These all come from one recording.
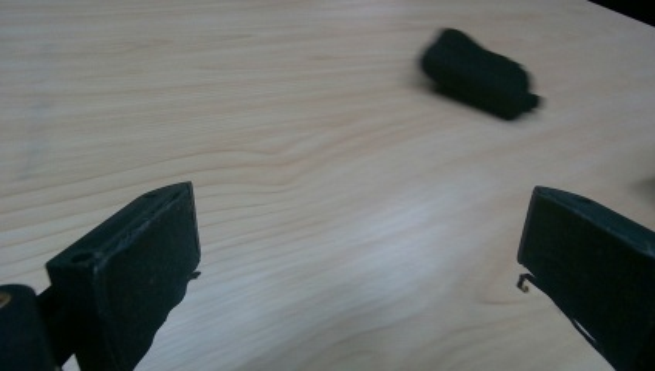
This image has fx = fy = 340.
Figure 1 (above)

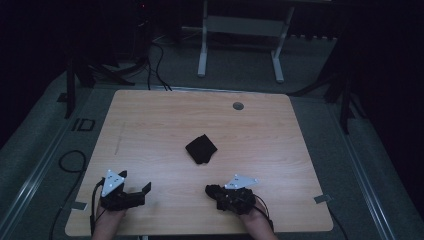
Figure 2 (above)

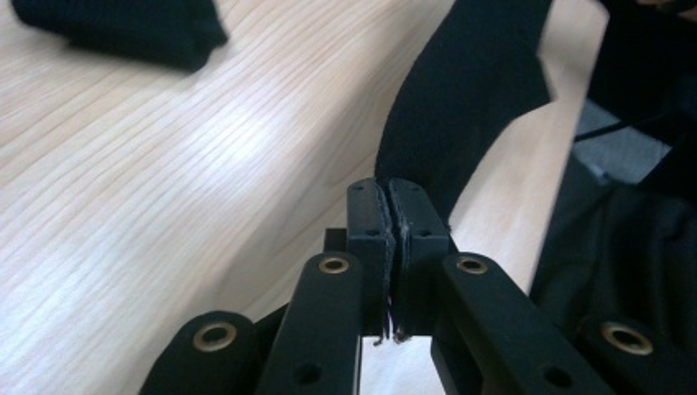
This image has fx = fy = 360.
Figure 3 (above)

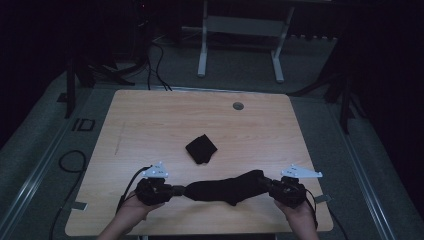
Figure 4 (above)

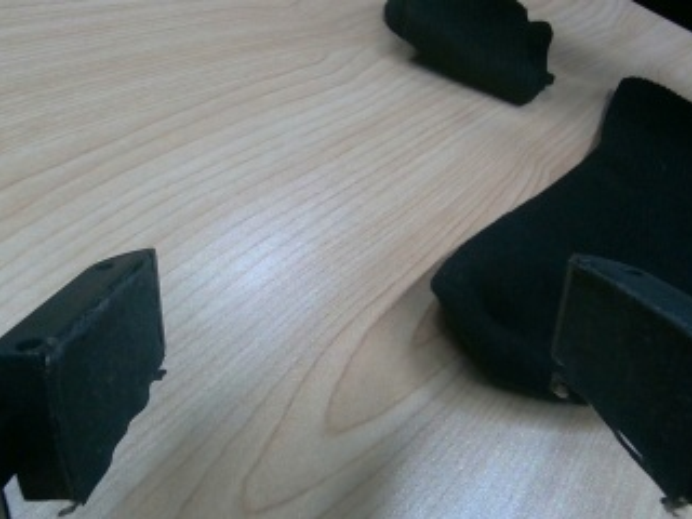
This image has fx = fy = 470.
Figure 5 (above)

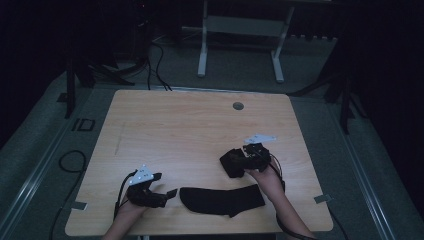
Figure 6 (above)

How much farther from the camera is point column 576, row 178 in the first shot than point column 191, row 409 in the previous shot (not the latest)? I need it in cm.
9.7 cm

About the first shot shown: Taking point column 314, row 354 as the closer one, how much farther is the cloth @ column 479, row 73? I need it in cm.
12.3 cm

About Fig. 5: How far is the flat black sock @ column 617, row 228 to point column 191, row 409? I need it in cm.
18.8 cm

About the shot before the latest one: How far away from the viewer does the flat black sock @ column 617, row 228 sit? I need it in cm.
20.8 cm

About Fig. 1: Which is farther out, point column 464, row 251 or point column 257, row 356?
Point column 464, row 251

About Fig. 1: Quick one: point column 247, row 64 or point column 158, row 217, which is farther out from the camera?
Point column 247, row 64

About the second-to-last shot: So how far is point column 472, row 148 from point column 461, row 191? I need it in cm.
3.5 cm

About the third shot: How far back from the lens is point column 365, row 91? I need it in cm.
23.7 cm

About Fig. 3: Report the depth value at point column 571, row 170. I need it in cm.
30.1 cm

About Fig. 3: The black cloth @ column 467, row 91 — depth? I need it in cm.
16.4 cm

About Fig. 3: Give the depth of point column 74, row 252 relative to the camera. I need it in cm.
14.5 cm

